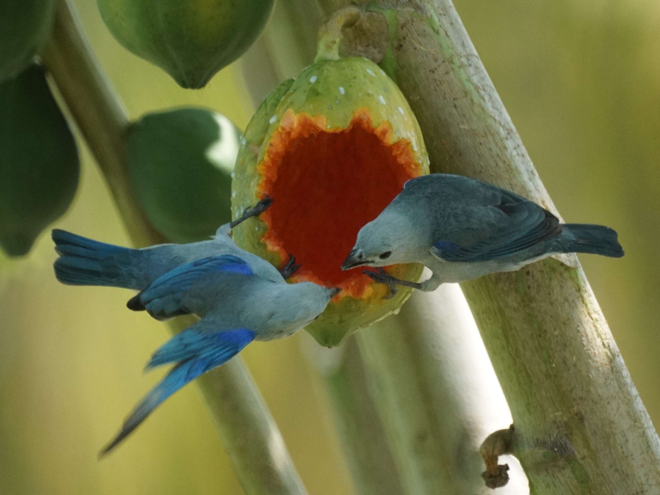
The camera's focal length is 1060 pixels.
depth reading for the unripe green papaya at pixel (x=328, y=182):
73.8 centimeters
est. length of the unripe green papaya at pixel (x=328, y=182):
18.7 centimeters
the unripe green papaya at pixel (x=328, y=182) est. width:
12.8 centimeters
the blue-gray tanager at pixel (x=199, y=292) range from camera:
59.2 centimeters
